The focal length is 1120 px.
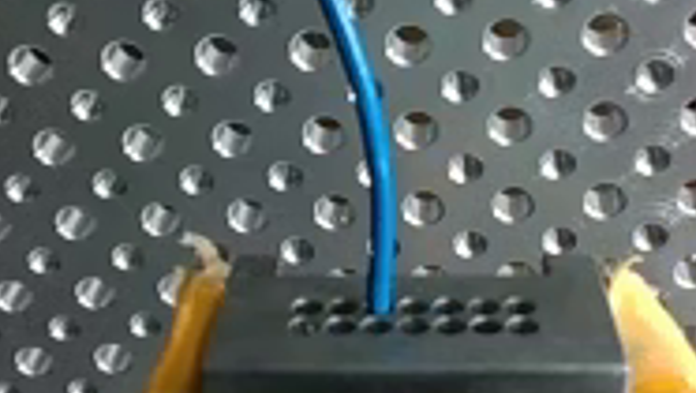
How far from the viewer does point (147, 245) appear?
0.26 m

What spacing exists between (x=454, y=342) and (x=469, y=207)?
0.457ft

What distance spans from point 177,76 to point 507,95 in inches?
2.74

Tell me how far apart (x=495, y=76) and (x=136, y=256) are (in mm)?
97

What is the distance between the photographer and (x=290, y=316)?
11.8 cm

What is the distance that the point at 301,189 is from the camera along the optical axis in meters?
0.25

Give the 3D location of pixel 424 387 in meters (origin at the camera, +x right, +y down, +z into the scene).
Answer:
(0.007, 0.018, 0.108)

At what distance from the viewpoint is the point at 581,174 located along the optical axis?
0.24 m

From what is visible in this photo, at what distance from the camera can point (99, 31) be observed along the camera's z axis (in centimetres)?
23.5

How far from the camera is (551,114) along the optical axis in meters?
0.24

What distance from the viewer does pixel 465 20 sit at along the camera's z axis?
0.23m

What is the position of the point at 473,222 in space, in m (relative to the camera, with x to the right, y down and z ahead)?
(0.028, 0.006, 0.252)

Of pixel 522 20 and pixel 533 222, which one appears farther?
pixel 533 222

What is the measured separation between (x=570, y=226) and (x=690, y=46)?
0.05 meters

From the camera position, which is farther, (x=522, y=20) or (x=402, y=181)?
(x=402, y=181)

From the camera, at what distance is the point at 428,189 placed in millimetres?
248
